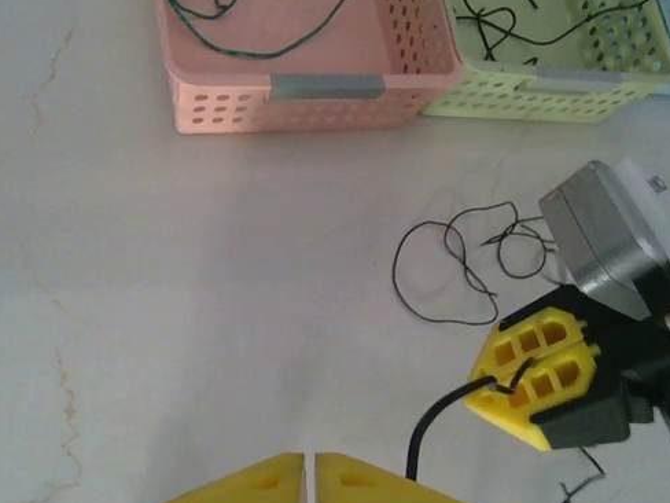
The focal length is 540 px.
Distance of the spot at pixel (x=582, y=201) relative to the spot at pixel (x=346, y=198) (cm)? 26.6 cm
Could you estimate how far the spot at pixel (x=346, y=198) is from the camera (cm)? 43.3 cm
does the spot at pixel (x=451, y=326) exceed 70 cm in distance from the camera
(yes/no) no
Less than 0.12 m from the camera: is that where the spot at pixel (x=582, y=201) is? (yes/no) no
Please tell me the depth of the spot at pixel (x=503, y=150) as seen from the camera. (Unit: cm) 49.4 cm
